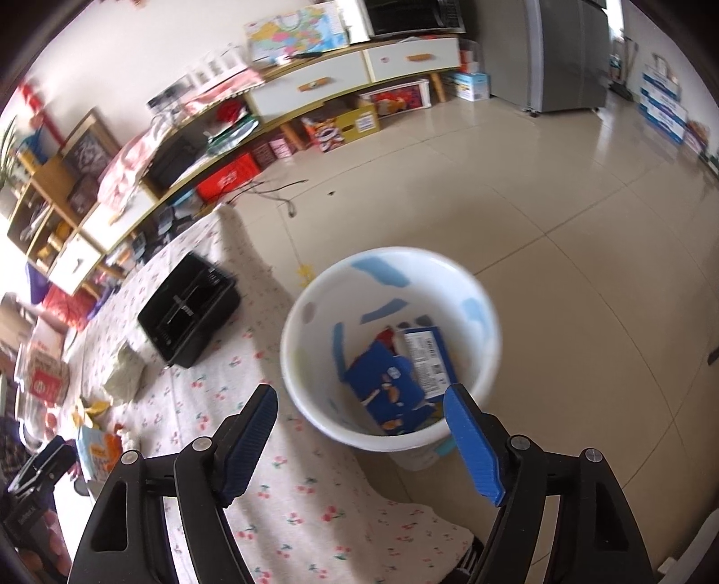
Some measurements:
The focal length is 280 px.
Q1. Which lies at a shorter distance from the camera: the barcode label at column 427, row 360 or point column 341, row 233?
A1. That's the barcode label at column 427, row 360.

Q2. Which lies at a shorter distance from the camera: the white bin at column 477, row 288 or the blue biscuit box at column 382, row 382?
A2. That's the white bin.

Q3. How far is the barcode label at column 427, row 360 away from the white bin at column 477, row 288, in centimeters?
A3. Somewhere around 11.7 cm.

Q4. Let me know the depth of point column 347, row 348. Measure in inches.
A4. Close to 14.0 in.

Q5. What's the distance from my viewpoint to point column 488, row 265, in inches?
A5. 22.9 in, roughly.

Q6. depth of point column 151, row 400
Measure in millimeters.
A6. 245 mm or so.

